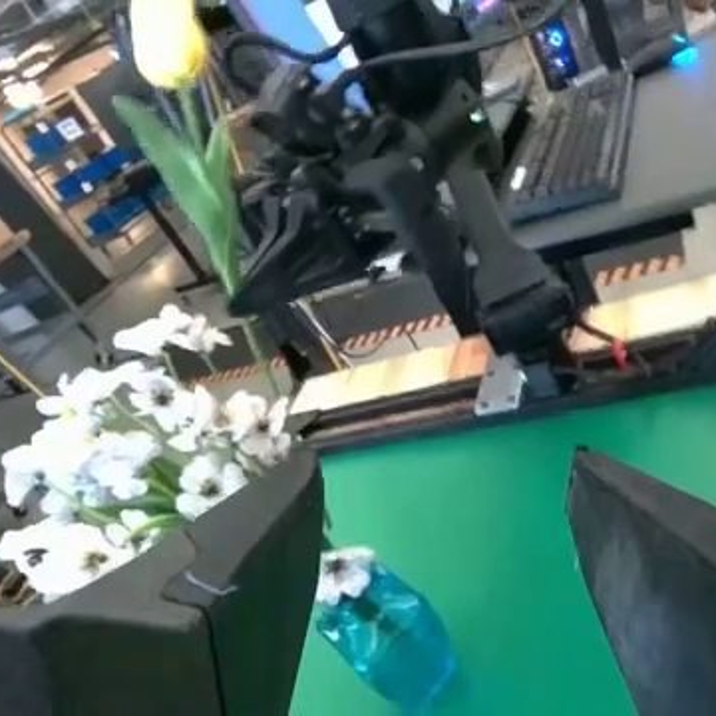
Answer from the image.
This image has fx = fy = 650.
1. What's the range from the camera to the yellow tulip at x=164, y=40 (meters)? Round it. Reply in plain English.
The yellow tulip at x=164, y=40 is at a depth of 0.33 m.
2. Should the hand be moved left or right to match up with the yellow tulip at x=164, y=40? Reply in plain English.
With respect to the fingers, the yellow tulip at x=164, y=40 is located on the left.
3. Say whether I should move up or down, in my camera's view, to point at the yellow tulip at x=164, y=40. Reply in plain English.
In the gripper's camera frame, the direction toward the yellow tulip at x=164, y=40 is up.
